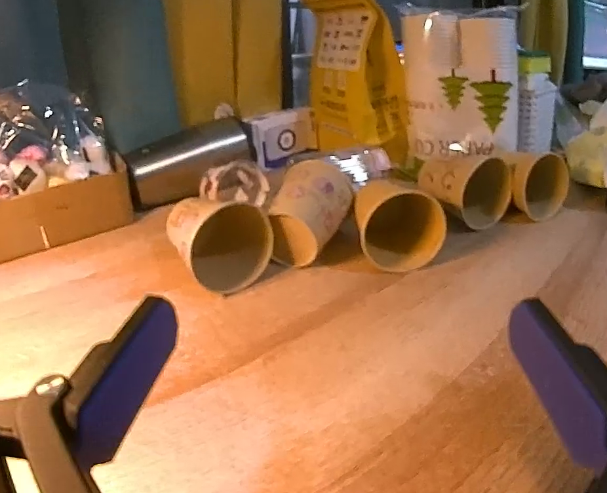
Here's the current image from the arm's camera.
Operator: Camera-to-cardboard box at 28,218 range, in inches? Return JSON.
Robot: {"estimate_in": 14}
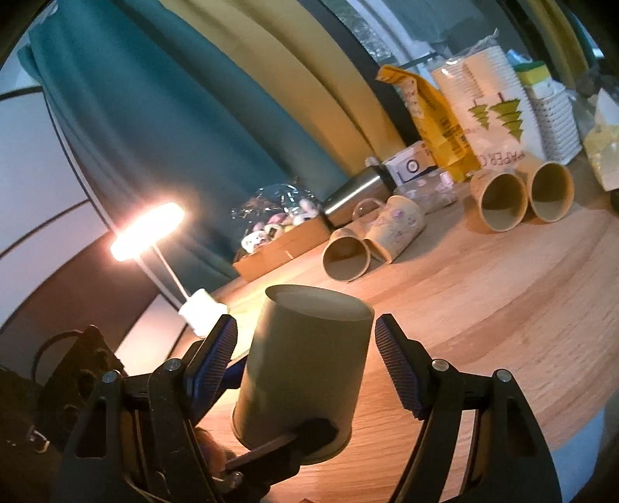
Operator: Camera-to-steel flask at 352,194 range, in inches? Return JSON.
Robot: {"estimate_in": 20}
